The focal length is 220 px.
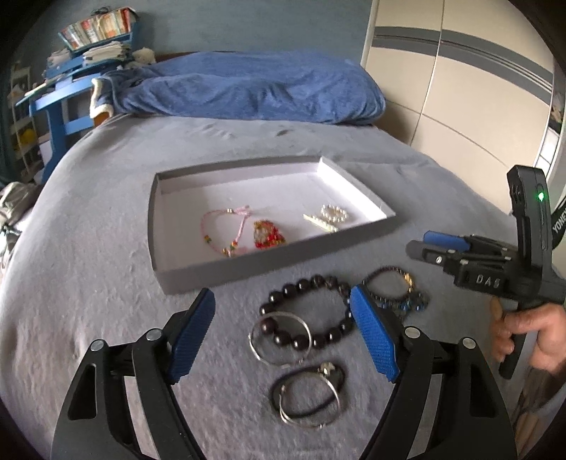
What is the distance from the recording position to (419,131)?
1.212 metres

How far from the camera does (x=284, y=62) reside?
86.9cm

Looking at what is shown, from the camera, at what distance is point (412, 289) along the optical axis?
21.6 centimetres

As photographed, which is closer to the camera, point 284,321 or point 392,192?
point 284,321

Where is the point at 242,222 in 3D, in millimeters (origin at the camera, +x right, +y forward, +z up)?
(-50, 265, 14)

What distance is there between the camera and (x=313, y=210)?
30.5 centimetres

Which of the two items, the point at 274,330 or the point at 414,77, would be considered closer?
the point at 274,330

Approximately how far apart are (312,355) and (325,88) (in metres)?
1.040

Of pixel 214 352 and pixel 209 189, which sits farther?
pixel 209 189

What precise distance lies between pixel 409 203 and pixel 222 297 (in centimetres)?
38.3

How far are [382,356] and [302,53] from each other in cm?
137.0

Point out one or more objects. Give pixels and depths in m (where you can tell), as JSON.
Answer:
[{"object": "pink cord bracelet", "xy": [223, 226]}, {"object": "pearl bracelet", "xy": [334, 212]}, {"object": "pale clip", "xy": [320, 223], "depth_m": 0.280}, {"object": "red ornament", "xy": [267, 235], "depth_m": 0.241}]

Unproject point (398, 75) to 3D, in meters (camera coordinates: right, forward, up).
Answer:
(0.912, 1.202, 1.255)

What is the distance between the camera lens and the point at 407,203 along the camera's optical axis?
1.249ft

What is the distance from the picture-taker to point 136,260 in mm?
194

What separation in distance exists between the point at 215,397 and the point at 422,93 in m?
1.795

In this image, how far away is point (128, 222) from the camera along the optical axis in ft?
0.767

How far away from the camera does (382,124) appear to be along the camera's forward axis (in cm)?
152.7
